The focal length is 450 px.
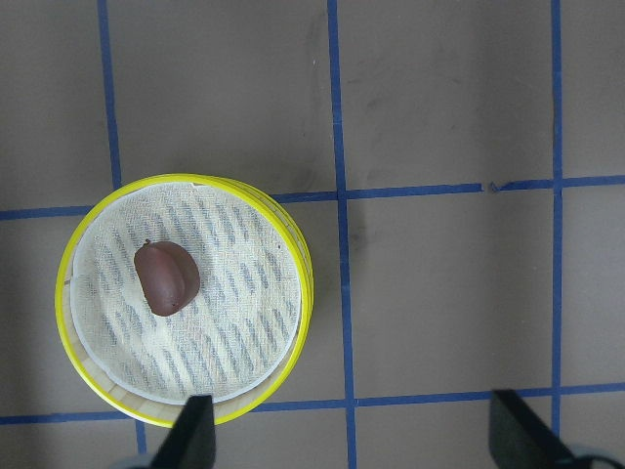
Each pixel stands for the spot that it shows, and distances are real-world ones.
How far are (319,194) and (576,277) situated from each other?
0.303 metres

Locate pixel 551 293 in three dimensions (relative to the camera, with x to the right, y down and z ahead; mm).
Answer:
(263, 70, 509)

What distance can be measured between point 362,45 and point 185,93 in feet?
0.647

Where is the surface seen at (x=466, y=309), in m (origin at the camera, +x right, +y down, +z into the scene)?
(0.168, 0.088, 0.512)

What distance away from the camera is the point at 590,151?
49.3cm

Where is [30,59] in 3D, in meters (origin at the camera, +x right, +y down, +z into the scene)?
(-0.308, -0.185, 0.481)

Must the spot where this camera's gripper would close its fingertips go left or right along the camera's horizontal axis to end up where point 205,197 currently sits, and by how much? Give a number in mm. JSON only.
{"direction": "left", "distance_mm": 114}

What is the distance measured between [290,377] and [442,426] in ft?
0.614

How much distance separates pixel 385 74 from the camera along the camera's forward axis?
484 millimetres

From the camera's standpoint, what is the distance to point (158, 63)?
48.2cm

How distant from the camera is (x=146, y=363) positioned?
1.407 feet

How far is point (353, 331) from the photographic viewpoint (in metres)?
0.514

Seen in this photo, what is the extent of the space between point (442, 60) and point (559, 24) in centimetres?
12.9

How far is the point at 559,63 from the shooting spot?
48.3cm

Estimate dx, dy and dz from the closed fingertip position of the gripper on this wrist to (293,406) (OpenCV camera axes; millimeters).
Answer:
(-40, 143, 363)

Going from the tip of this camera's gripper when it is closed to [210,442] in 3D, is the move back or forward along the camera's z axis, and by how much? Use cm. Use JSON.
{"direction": "back", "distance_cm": 1.9}

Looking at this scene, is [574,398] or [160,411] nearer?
[160,411]

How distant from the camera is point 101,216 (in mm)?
384

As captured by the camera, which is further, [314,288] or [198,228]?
[314,288]

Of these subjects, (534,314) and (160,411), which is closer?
(160,411)

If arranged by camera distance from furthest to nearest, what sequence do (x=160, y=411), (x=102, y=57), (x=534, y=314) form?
(x=534, y=314)
(x=102, y=57)
(x=160, y=411)

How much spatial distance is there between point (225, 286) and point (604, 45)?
47.2cm

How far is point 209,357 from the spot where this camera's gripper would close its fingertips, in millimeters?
299

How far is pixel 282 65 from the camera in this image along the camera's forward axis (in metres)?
0.483

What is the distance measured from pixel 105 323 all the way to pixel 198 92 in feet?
0.835

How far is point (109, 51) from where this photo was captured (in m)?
0.480

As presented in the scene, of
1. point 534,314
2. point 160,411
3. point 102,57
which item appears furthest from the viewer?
point 534,314
